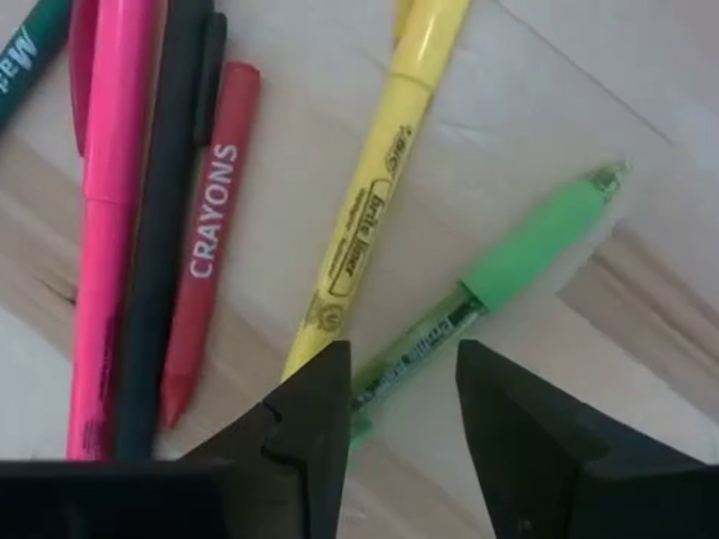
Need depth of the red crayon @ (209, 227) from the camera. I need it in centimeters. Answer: About 11.4 cm.
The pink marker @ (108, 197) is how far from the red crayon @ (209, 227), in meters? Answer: They're about 0.024 m apart.
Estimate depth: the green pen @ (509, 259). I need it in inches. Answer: Looks like 4.3 in.
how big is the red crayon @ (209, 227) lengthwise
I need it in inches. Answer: About 3.5 in.
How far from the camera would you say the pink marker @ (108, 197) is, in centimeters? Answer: Somewhere near 11.3 cm.
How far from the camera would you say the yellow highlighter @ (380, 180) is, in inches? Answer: The camera is 4.3 in from the yellow highlighter @ (380, 180).
